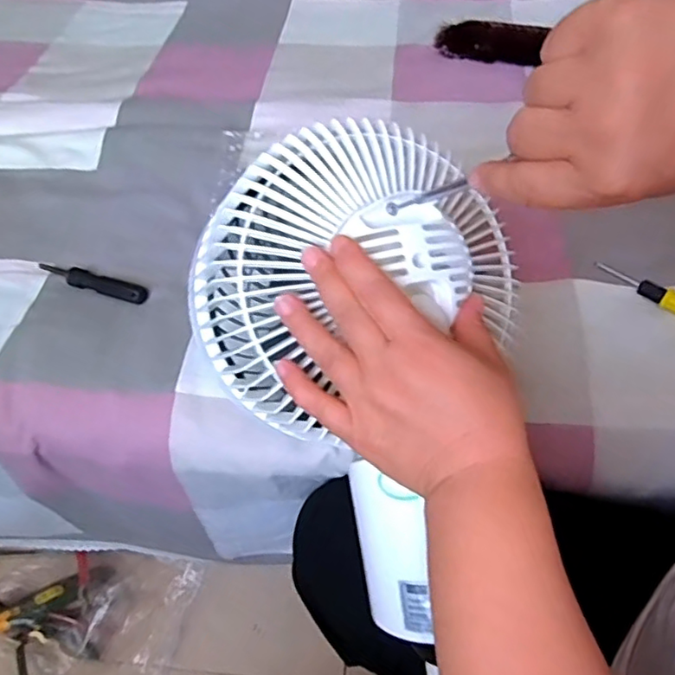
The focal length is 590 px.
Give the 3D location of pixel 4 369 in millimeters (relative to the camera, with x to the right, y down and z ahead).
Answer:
(-281, 27, 499)

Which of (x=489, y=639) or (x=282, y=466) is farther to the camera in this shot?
(x=282, y=466)

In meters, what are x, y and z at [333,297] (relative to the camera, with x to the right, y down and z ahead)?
(-0.002, -0.022, 0.328)

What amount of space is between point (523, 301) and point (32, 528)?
0.560m

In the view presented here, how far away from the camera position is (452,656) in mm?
242

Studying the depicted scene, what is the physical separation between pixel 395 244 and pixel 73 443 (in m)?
0.322

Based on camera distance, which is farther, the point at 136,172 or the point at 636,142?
the point at 136,172

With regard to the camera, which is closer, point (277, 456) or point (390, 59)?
point (277, 456)

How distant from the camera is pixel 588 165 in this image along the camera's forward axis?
23.1cm

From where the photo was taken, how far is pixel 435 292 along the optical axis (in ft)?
1.144

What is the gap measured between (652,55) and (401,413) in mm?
184

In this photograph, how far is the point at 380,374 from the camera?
0.308 meters

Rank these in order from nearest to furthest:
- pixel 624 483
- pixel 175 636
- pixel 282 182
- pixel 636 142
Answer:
pixel 636 142 → pixel 282 182 → pixel 624 483 → pixel 175 636

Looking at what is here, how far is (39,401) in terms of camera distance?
0.485 metres

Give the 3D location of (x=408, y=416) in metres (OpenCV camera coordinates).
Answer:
(0.036, 0.040, 0.300)

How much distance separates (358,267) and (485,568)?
16.0 centimetres

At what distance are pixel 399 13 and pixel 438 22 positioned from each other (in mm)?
66

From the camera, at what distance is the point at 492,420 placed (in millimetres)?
286

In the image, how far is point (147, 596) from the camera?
0.766m

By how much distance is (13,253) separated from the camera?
0.597 m

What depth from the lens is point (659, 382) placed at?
468 millimetres

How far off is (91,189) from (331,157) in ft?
1.295

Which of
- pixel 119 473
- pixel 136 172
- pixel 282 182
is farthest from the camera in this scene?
pixel 136 172
